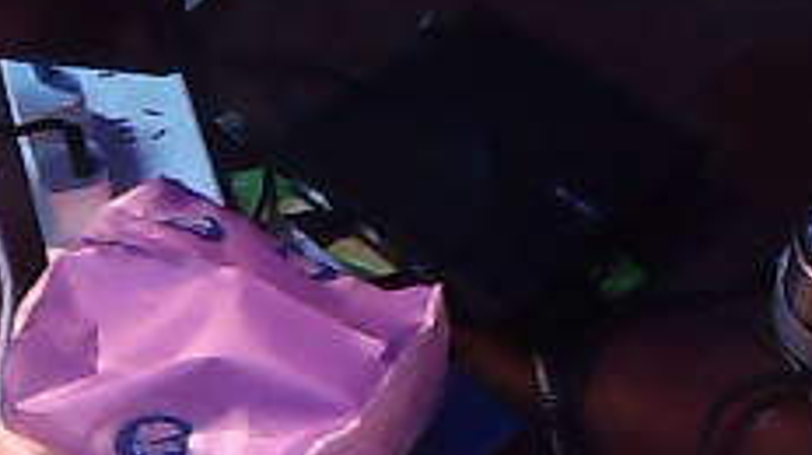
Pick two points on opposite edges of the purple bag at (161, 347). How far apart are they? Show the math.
Real span ≈ 14.6 cm
Edges: (28, 294), (408, 447)
Apparent span = √((408 - 28)² + (447 - 294)²) = 410 px
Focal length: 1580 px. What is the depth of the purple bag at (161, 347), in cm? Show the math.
Distance = focal length · real span / apparent span = 1580 · 14.6 / 410 = 56.3 cm
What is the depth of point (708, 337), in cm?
68.7
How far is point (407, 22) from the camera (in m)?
0.79
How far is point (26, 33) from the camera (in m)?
0.56
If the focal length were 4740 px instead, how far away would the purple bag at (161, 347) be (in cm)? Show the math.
Distance = focal length · real span / apparent span = 4740 · 14.6 / 410 = 168.8 cm
